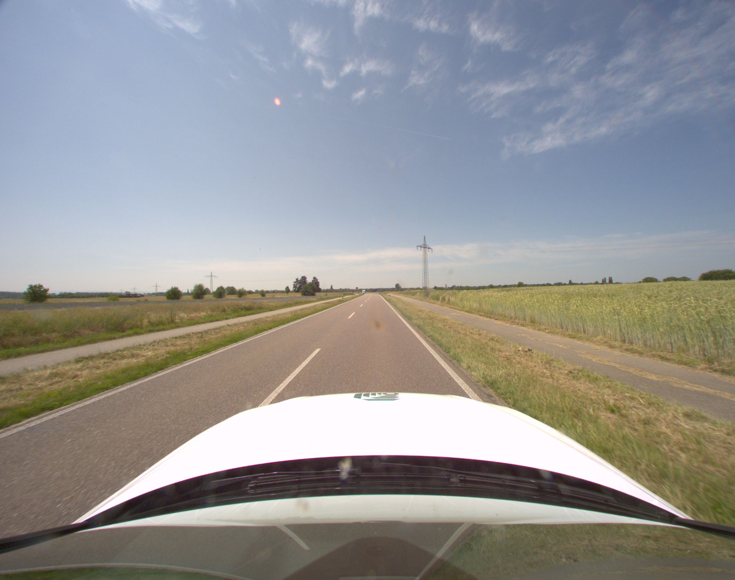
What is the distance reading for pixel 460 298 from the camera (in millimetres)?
26730

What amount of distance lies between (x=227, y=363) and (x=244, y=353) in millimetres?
1046

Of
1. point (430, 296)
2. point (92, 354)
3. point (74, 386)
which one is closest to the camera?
point (74, 386)

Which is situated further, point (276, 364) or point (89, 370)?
point (89, 370)

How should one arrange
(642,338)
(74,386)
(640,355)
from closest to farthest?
(74,386) → (640,355) → (642,338)

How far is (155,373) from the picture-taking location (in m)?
5.53

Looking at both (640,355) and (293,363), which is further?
(640,355)

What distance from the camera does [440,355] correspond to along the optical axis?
630 cm

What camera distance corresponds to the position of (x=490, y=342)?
27.7 feet

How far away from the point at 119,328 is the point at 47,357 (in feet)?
17.3

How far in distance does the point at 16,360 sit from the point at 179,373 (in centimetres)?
692

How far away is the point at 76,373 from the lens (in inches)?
248

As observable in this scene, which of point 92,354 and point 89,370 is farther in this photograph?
point 92,354

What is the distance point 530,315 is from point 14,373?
713 inches

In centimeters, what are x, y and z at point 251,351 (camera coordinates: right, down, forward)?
(-327, 167, 739)

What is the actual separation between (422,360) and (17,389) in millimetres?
8128

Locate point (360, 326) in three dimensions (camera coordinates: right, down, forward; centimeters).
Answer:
(-55, 163, 1199)

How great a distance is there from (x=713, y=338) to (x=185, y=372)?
40.7 ft

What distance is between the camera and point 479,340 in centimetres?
874

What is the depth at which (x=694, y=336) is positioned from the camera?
7.24 metres

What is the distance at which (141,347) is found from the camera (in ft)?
30.2

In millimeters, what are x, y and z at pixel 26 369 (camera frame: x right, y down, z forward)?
(-7993, 1845, 6349)

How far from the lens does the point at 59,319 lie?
443 inches
